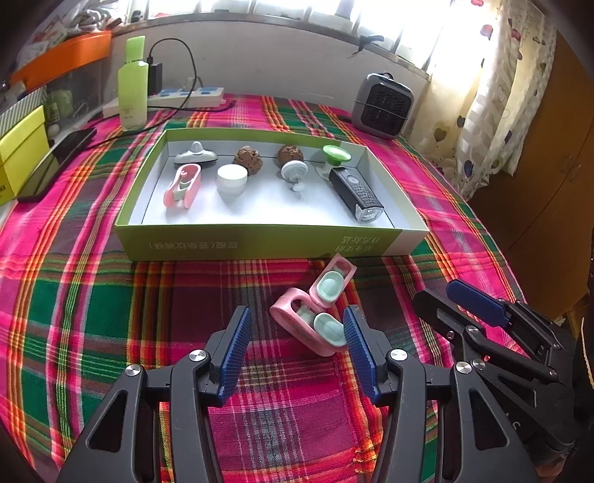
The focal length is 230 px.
**Calculate the distance from the pink clip at 183,185 to the white cap at 231,177. I need it in centimetres. Use a full sentence.**
A straight line from the pink clip at 183,185 to the white cap at 231,177 would be 4.3 centimeters long.

**whether the green knob at 336,153 is farther from the viewer than the pink case at 316,316
Answer yes or no.**
Yes.

**what depth is the shallow green box at 260,243 at
I need it in centimetres. Use a full sentence.**
From the viewpoint of this photo, the shallow green box at 260,243 is 14.6 centimeters away.

**From the camera's point of view, is the black bike light at 355,193 more than 14 centimeters away? Answer yes or no.**
Yes.

**Compare the pink clip at 183,185 with the spot at pixel 286,234: which one is closer to the camera? Use a full sentence.**
Looking at the pink clip at 183,185 and the spot at pixel 286,234, what sits nearer the lens is the spot at pixel 286,234.

**Estimate depth: the spot at pixel 299,69. I need it in centimetres. Use a full sentence.**
From the look of it, the spot at pixel 299,69 is 46.2 centimeters from the camera.

**What's the camera's distance to the white cap at 231,177 (centimetres)? Use a full sentence.**
The white cap at 231,177 sits 18.1 centimeters from the camera.

**How far is the spot at pixel 241,73 from me, looking through this camera (centimetres)? Use a full sentence.**
From where the picture was taken, the spot at pixel 241,73 is about 44.0 centimeters away.

